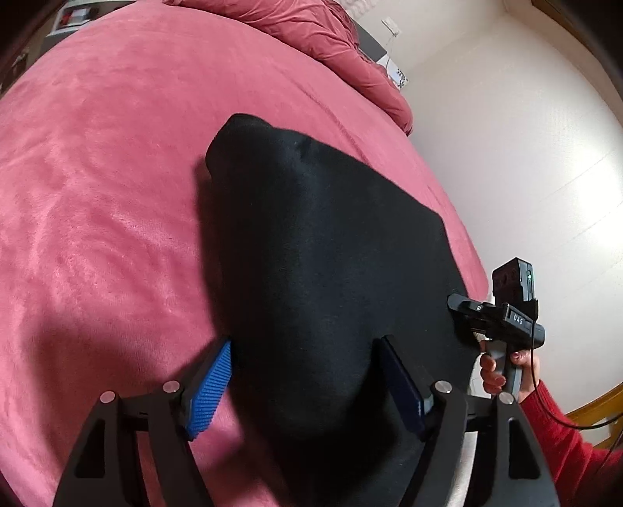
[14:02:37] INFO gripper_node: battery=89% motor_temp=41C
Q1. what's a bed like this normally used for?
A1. sleeping or resting

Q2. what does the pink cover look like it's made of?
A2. it looks like a soft, fleecy plush fabric.

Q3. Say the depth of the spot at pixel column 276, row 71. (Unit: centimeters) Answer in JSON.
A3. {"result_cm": 35.8}

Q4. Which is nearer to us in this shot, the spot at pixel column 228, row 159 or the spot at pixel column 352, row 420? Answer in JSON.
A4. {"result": "spot at pixel column 352, row 420"}

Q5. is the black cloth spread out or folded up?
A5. it's folded up into a neat bundle.

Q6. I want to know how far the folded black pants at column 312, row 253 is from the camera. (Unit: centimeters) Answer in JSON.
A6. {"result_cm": 12.1}

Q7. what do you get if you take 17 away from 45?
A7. 45 minus 17 is 28.

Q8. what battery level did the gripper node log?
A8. 89%

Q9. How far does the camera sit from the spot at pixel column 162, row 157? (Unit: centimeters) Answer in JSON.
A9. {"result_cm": 13.4}

